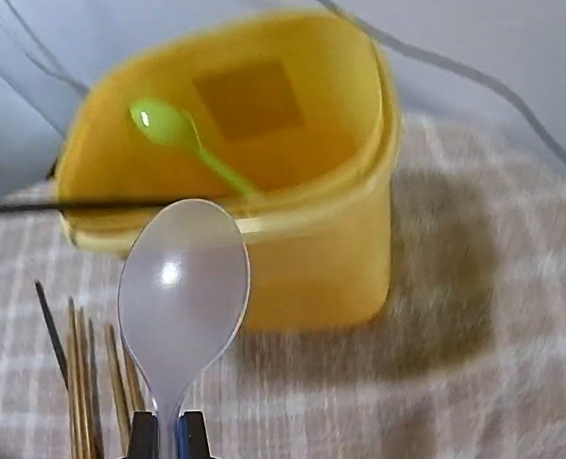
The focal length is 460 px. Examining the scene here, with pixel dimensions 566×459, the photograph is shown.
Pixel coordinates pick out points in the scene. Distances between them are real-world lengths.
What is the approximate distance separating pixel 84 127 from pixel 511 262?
246 millimetres

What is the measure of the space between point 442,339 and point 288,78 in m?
0.160

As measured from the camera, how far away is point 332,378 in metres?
0.248

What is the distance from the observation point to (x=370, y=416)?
9.07 inches

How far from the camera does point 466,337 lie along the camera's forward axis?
0.239 meters

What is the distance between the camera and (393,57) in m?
0.337

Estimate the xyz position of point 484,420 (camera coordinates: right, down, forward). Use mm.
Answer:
(111, 92, 211)

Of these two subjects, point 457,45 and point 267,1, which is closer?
point 457,45

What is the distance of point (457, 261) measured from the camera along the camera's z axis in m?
0.264

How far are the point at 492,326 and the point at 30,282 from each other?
13.91 inches

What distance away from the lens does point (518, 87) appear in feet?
1.016

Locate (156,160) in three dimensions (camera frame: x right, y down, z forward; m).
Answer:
(-0.068, -0.039, 0.243)

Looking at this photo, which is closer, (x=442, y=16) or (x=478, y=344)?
(x=478, y=344)

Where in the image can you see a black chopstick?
(27, 207)

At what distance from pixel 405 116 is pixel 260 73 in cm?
15.6

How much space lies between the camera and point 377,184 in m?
0.147

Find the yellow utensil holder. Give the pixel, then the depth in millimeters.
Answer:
(251,169), 281 millimeters

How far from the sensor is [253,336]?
0.274m

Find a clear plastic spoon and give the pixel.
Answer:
(184, 282)

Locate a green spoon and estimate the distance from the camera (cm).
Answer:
(169, 123), 23.0 cm

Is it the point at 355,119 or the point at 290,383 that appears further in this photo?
the point at 290,383
